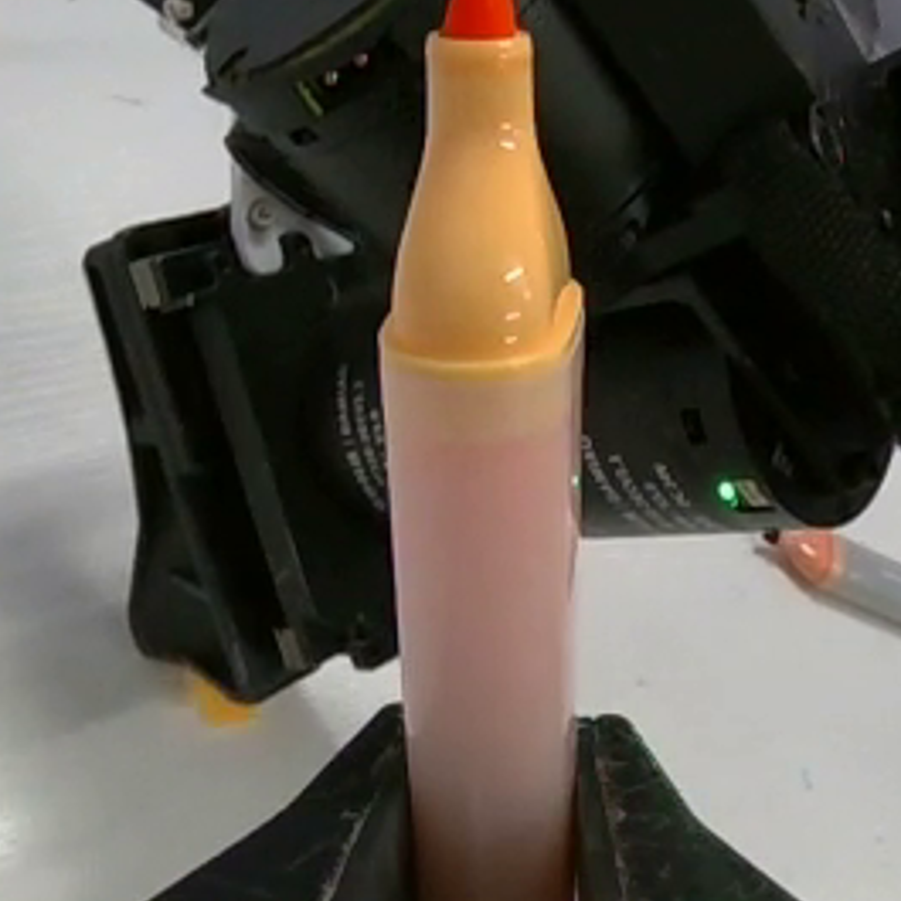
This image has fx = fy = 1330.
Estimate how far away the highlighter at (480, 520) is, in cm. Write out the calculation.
Real span ≈ 1.4 cm
Edges: (392, 520), (576, 520)
Apparent span = 576 − 392 = 184 px
Depth = focal length × real span / apparent span = 1330 × 1.4 / 184 = 10.1 cm
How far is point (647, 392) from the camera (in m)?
0.206
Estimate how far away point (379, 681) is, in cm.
37.8
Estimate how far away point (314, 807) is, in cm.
10.8
